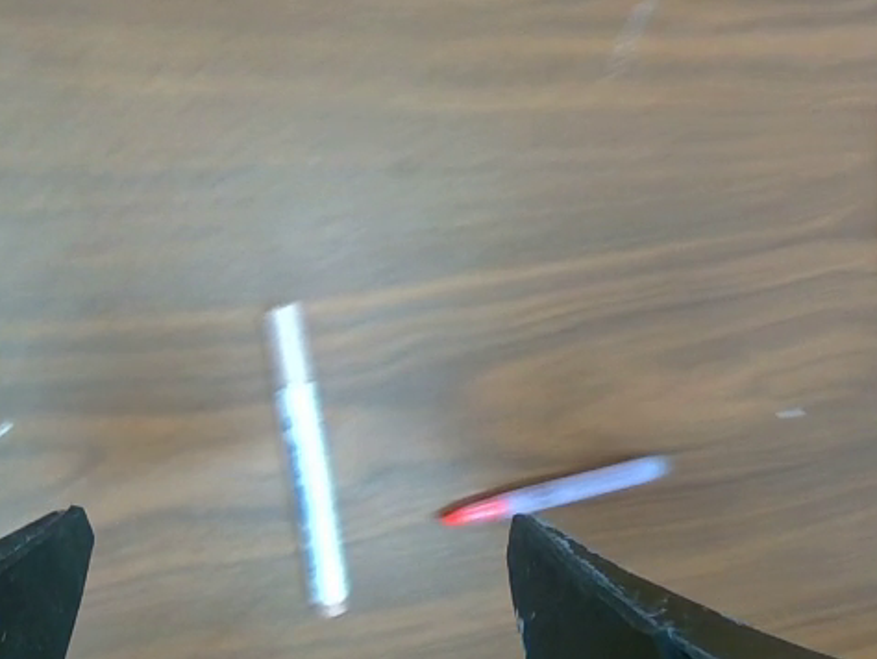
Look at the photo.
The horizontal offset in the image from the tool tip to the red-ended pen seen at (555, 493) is 4.1 inches to the right.
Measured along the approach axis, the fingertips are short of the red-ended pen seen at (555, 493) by 3.8 inches.
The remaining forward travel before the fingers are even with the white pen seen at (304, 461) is 3.6 inches.
